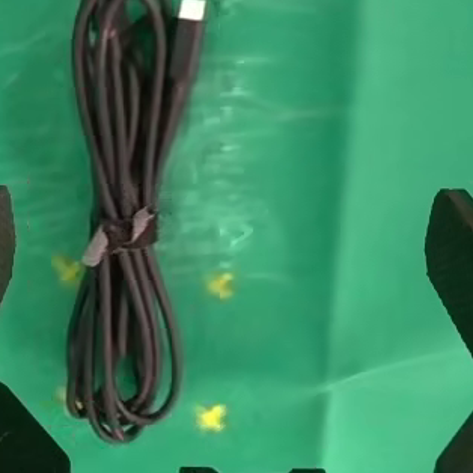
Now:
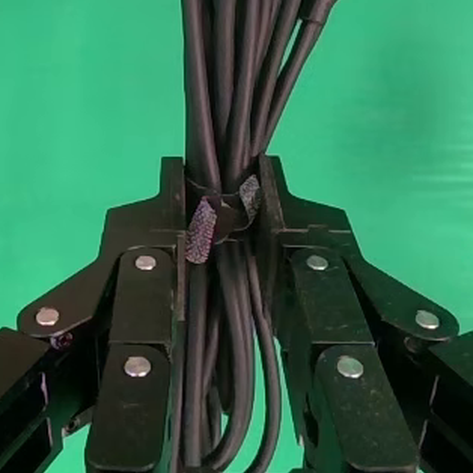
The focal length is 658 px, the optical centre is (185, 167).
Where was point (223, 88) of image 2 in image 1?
moved
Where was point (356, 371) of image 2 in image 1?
on the gripper
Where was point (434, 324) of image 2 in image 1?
on the gripper
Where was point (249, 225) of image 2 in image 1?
on the gripper
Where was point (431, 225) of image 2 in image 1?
out of view
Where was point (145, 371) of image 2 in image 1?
on the gripper
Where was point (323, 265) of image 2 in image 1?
on the gripper
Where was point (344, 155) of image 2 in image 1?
out of view
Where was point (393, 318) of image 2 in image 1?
on the gripper
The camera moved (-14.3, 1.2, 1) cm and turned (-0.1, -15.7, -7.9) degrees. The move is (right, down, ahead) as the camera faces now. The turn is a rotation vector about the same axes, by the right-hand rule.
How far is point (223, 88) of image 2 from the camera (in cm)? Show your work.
In image 1: it moved, so can't triangulate
Depth ≈ 14.6 cm
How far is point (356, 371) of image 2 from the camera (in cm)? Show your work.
In image 1: it moves with the camera, so can't triangulate
Depth ≈ 9.3 cm
